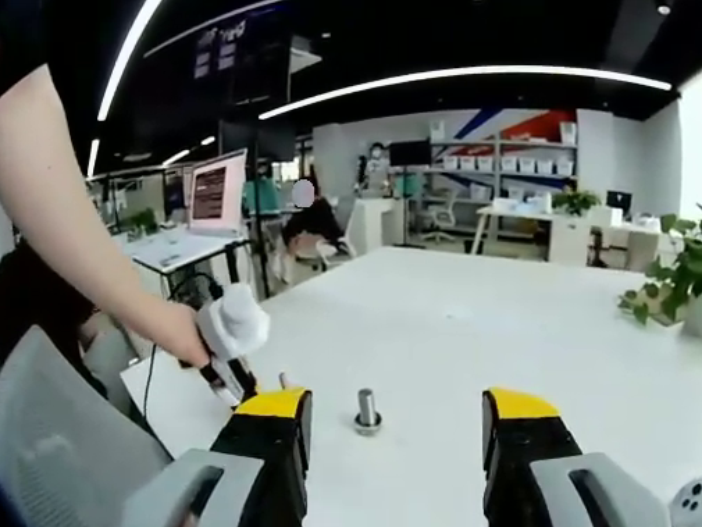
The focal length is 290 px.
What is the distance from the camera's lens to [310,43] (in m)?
2.498

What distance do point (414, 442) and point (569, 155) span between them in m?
5.252

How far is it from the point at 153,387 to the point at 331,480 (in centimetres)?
37.5

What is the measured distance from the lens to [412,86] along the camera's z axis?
15.755 feet

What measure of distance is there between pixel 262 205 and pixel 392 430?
2.111 metres

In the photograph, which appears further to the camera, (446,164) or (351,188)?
(351,188)

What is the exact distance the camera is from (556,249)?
2301 mm

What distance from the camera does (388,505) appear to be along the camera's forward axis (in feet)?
0.736

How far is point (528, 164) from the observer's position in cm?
409.9

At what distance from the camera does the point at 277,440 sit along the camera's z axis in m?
0.076

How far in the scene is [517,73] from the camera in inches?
140.22

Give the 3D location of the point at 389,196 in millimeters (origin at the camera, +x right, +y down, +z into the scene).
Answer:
(610, -1066, 4576)

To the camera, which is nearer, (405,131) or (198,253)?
(198,253)

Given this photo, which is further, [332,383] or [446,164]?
[446,164]

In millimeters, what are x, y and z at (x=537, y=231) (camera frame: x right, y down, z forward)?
(2734, -481, 3701)

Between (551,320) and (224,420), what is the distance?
679mm

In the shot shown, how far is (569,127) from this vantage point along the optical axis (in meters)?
3.489
